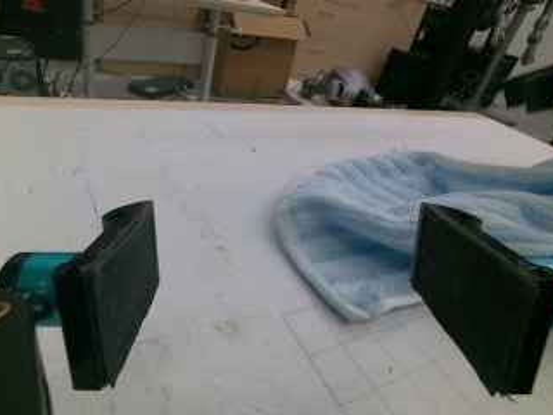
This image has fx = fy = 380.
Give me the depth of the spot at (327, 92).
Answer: 2663mm
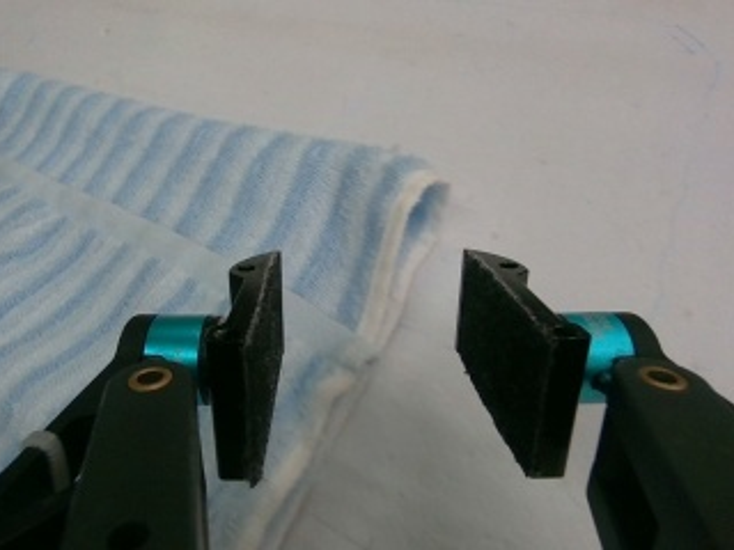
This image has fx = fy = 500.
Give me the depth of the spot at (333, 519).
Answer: 126mm
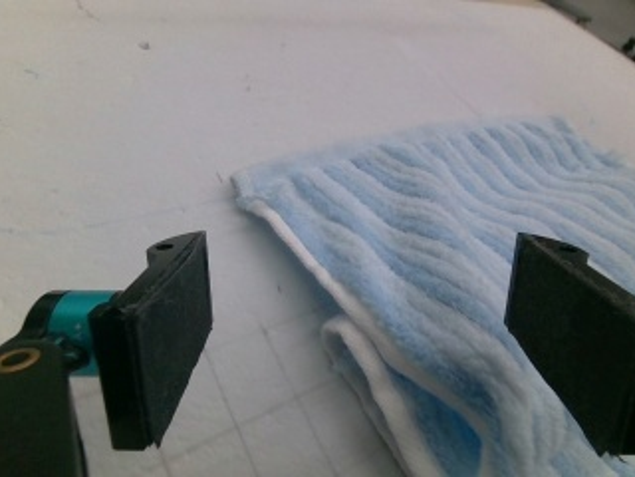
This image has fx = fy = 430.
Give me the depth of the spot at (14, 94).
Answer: 177mm
